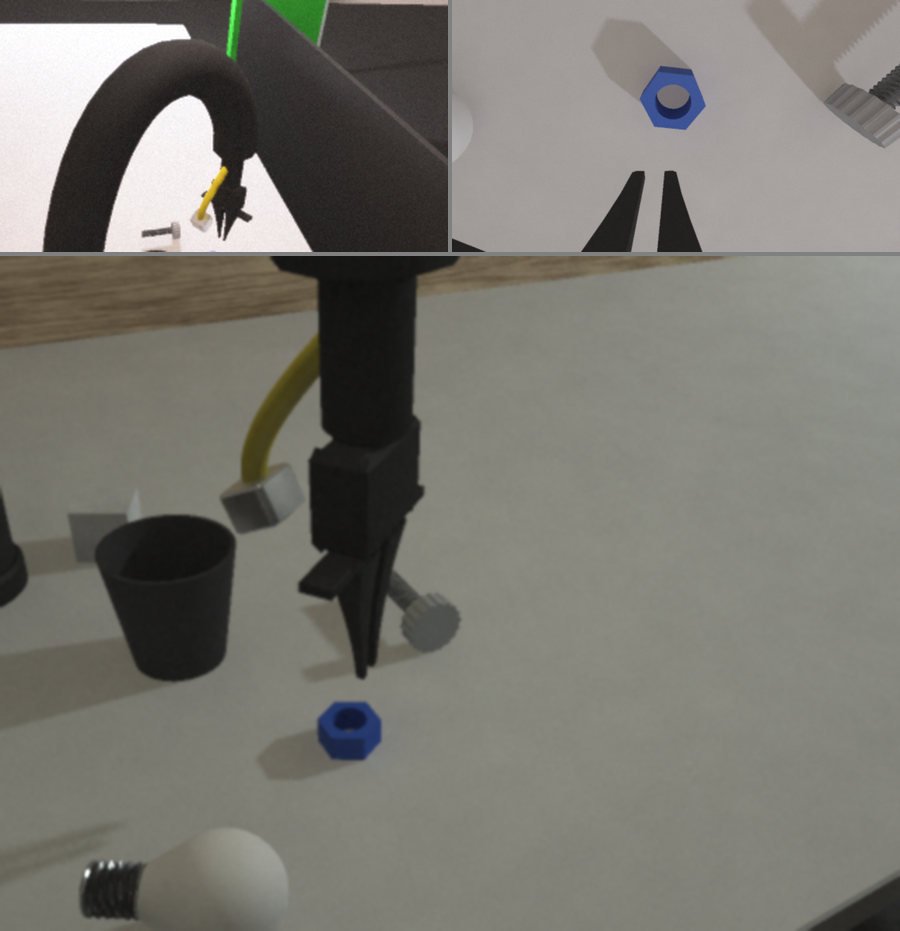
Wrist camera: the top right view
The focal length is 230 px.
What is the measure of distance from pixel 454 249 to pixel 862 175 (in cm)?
62.1

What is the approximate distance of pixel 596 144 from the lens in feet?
0.51

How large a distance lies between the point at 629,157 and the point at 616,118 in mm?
32

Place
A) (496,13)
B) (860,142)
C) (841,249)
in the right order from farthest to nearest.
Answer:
(841,249), (860,142), (496,13)

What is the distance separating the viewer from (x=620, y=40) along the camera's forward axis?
5.00 inches

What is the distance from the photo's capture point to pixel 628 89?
0.14 metres

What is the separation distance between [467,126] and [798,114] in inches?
7.80

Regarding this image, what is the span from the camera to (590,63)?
13.2cm

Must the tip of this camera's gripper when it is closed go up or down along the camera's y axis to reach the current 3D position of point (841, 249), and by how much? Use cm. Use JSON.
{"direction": "down", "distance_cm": 9.1}

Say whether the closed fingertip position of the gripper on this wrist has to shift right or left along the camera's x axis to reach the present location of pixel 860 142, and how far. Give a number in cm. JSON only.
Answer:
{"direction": "right", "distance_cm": 13.6}

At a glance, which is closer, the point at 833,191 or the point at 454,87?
the point at 454,87

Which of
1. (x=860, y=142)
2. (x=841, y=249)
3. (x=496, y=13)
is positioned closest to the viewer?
(x=496, y=13)

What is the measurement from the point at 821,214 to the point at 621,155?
168 mm

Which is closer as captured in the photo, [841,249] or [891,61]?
[891,61]

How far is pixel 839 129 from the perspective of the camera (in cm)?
15.1

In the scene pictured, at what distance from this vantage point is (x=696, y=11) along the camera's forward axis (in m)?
0.12

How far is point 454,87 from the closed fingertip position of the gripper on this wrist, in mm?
143

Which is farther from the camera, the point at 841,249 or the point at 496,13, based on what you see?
the point at 841,249

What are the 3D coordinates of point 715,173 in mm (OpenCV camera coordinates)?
(29, 36, 167)

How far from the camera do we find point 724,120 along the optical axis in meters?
0.15

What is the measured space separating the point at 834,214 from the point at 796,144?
81mm

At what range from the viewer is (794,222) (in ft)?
0.62

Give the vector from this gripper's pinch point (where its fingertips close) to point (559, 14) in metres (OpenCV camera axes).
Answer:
(-0.054, -0.080, 0.031)

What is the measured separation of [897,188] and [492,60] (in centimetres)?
29.3

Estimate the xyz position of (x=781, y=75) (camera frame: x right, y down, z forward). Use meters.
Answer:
(0.063, -0.030, 0.136)

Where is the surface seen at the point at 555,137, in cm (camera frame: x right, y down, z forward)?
(-8.2, 0.7, 15.3)

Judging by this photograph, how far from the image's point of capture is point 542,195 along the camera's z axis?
0.577 feet
